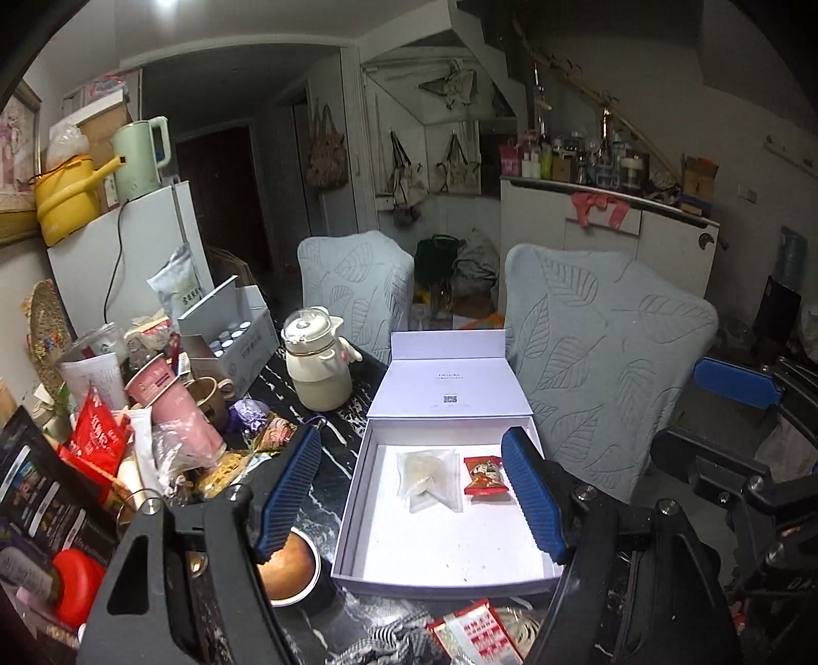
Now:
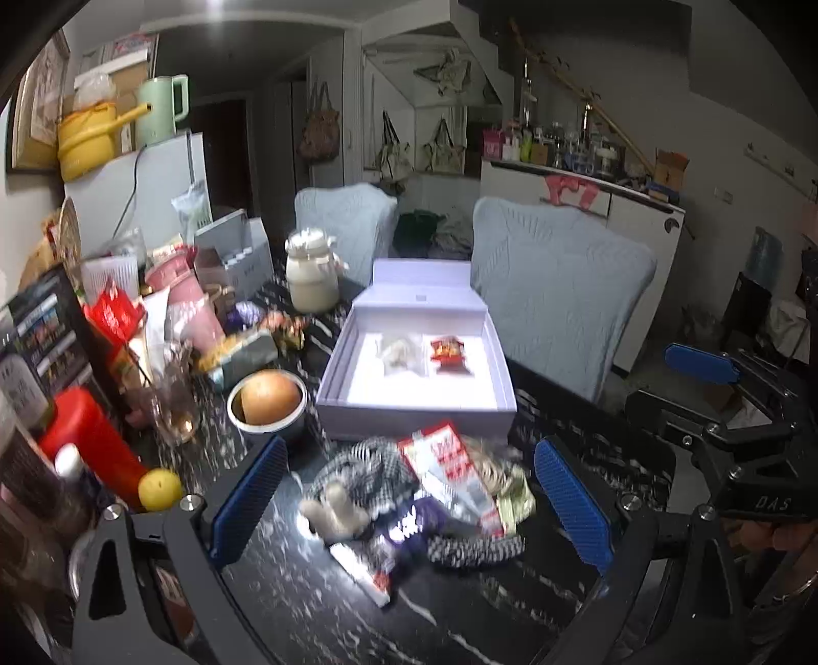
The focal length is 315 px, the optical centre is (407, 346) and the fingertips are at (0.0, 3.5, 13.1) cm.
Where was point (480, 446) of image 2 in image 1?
[518, 610]
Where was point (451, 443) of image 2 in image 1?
[487, 623]
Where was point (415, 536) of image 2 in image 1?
out of view
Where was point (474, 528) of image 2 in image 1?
out of view
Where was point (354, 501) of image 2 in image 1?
out of view
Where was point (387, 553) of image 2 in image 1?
out of view
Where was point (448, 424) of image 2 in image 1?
[484, 603]
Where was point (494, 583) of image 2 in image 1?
out of view
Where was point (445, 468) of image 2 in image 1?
[479, 646]
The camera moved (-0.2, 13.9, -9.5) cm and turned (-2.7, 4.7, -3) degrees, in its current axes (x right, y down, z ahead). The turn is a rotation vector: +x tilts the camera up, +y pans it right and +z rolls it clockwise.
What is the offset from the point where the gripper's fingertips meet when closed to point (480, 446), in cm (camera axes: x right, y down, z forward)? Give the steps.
In image 1: (518, 610)
Lens distortion: too large to triangulate
Estimated depth ≈ 31.2 cm
Right of the camera ≈ 7.6 cm
Down from the camera ≈ 10.5 cm
From the fingertips = (right, down, depth) - fingertips = (7.6, 10.5, 31.2) - (0.0, 3.5, 13.1) = (7.6, 7.0, 18.1) cm
Between the fingers? no
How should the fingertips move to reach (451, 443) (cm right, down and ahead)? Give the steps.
In image 1: (487, 623)
Lens distortion: too large to triangulate
Estimated depth ≈ 29.9 cm
Right of the camera ≈ 4.3 cm
Down from the camera ≈ 9.6 cm
From the fingertips = (right, down, depth) - fingertips = (4.3, 9.6, 29.9) - (0.0, 3.5, 13.1) = (4.3, 6.1, 16.8) cm
Between the fingers? no
